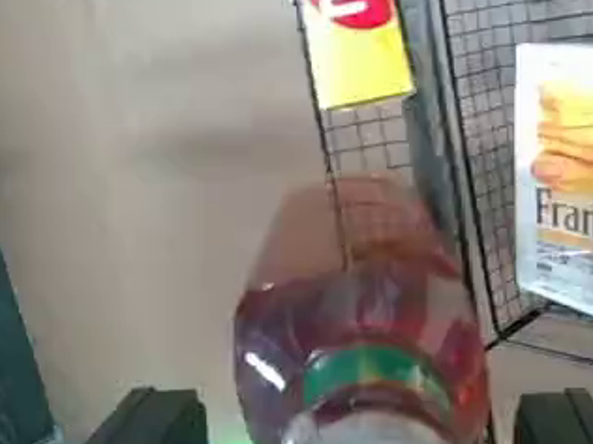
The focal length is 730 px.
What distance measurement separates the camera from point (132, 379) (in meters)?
1.240

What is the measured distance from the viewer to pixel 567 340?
493 mm

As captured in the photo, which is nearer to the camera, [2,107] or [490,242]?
[490,242]

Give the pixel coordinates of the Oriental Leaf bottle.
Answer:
(366,328)

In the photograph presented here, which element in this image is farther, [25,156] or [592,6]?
[25,156]

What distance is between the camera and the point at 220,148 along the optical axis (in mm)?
794

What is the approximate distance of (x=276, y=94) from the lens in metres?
0.681

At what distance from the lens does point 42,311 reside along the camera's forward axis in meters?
1.545

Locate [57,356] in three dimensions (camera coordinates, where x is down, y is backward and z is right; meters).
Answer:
(0.268, -1.558, -0.471)

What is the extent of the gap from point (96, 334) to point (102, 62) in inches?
21.32

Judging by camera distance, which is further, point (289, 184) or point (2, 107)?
point (2, 107)

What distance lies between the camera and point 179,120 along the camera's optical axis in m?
0.848

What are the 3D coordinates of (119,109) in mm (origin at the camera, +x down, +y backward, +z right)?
(-146, -968, -223)

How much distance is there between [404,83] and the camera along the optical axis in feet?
0.888

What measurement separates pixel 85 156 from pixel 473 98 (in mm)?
756

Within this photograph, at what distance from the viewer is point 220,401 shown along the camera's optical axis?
993mm

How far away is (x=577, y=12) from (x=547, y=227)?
0.131m
